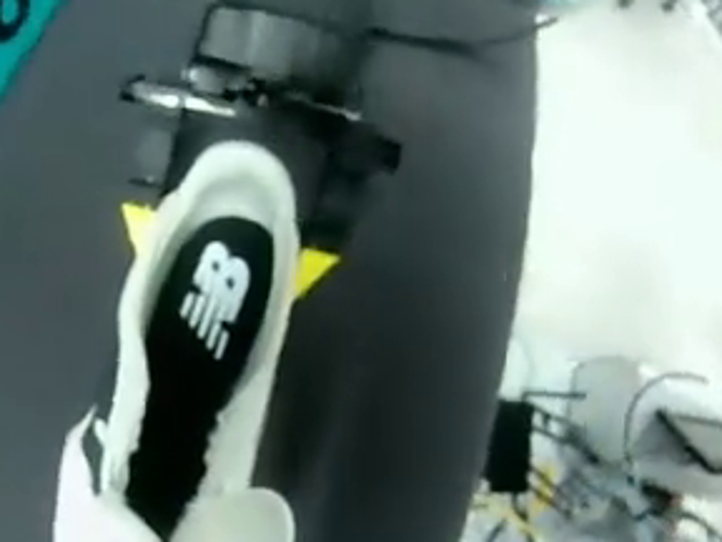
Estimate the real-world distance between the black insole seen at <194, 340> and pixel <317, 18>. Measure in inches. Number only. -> 11.0
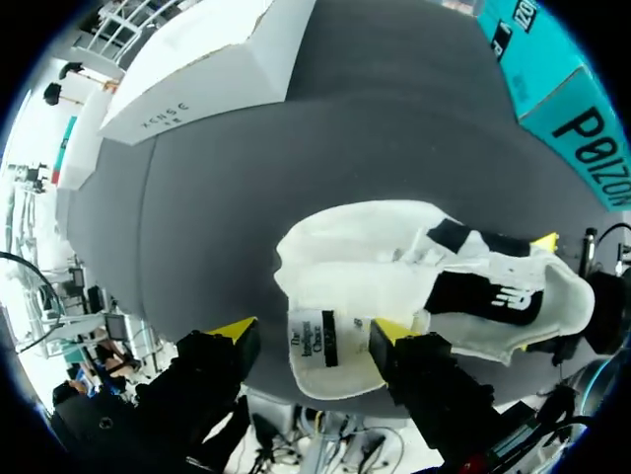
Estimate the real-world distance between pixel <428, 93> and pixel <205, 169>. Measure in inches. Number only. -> 11.1
